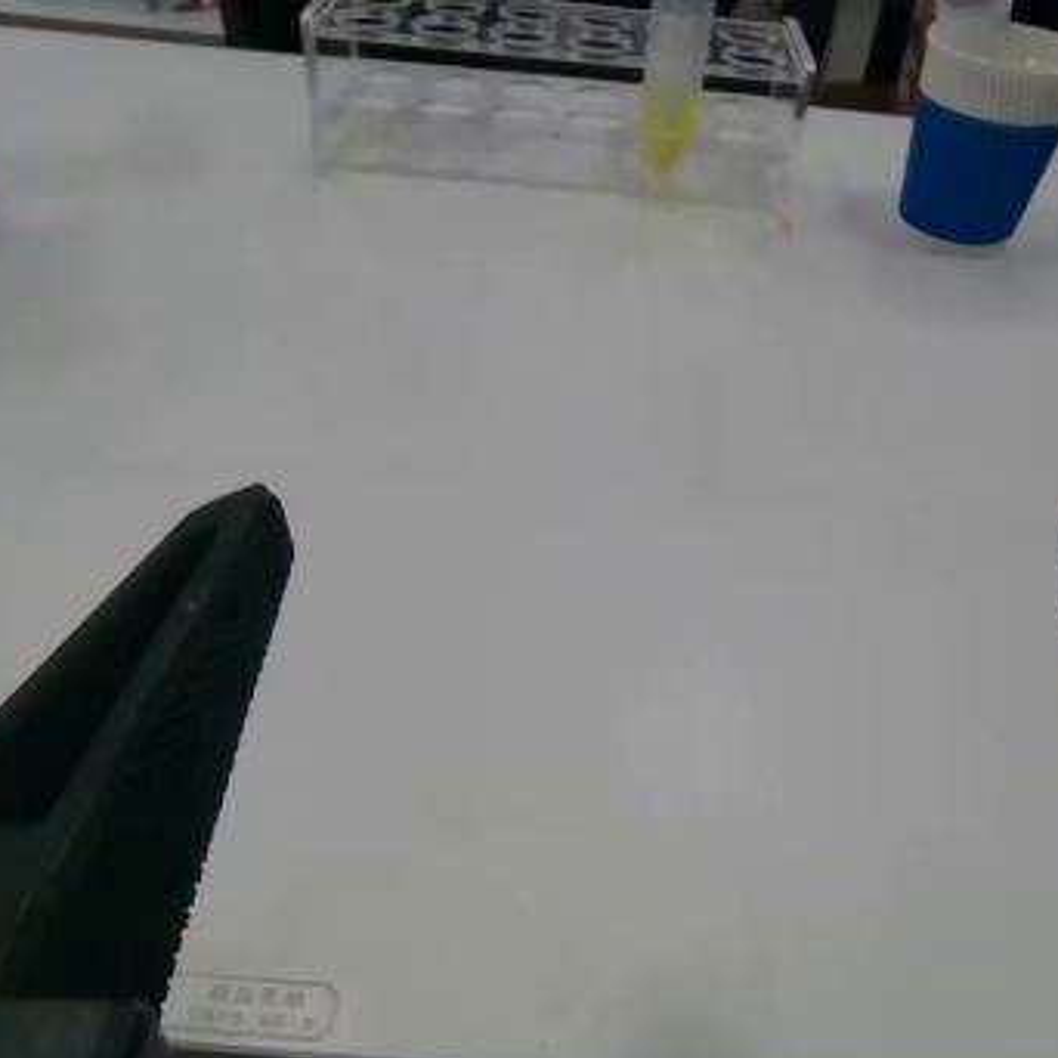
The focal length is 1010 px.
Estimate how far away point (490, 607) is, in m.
0.299
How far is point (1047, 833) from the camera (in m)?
0.257
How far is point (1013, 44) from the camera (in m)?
0.470
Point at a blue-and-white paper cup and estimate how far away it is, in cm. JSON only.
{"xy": [1003, 81], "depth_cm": 43.2}
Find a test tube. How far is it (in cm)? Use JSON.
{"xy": [682, 47], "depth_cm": 47.5}
